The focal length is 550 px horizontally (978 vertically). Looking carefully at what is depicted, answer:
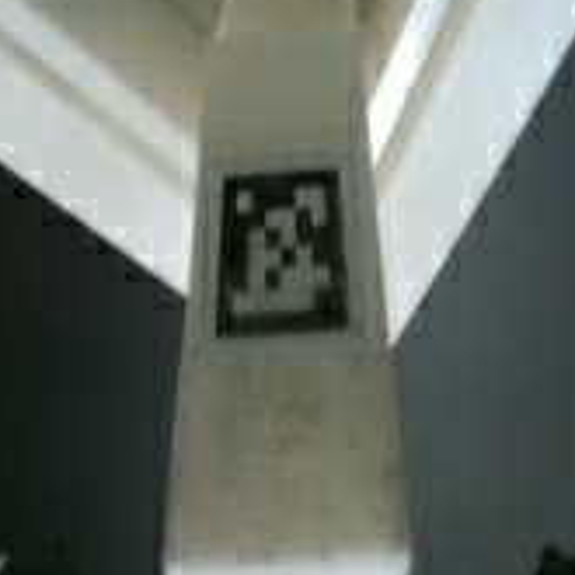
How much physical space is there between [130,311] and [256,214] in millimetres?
130

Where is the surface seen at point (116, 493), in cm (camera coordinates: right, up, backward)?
(-8.2, -5.6, -26.2)

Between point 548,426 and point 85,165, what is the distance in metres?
0.173

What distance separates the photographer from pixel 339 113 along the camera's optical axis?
0.099 meters

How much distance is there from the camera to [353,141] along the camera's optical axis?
9.6 centimetres

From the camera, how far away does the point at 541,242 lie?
176 millimetres

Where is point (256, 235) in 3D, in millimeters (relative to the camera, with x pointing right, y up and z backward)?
(-5, 5, -89)

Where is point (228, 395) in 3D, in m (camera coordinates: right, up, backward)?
(-0.008, -0.009, -0.076)

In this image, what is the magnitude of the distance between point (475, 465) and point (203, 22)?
0.149 meters

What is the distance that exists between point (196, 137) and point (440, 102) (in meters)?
0.058

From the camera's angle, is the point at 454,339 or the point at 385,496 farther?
the point at 454,339

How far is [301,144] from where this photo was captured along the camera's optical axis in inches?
3.79

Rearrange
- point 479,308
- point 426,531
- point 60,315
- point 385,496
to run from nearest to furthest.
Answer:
point 385,496 → point 479,308 → point 60,315 → point 426,531

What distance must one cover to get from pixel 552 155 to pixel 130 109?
11.9 centimetres

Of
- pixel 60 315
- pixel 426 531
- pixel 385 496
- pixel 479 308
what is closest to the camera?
pixel 385 496

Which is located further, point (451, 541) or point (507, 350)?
point (451, 541)

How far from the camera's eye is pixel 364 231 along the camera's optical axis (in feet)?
0.289

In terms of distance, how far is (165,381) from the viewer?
0.224 m

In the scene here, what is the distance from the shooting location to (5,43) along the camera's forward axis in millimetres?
130

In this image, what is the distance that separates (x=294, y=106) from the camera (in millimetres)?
100

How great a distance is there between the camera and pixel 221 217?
0.091 metres

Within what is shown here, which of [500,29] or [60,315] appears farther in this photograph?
[60,315]

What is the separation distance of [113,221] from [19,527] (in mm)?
185
